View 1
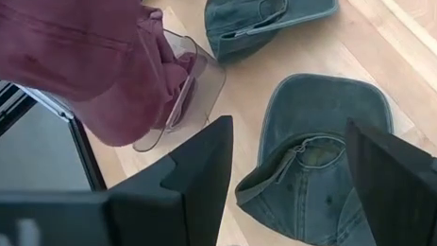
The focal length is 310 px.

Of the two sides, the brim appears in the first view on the right.
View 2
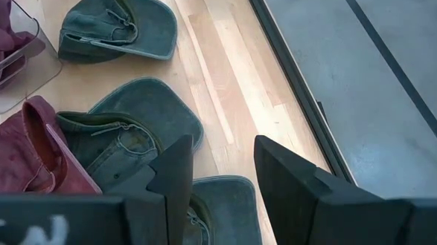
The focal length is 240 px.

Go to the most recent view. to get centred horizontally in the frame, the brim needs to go right.
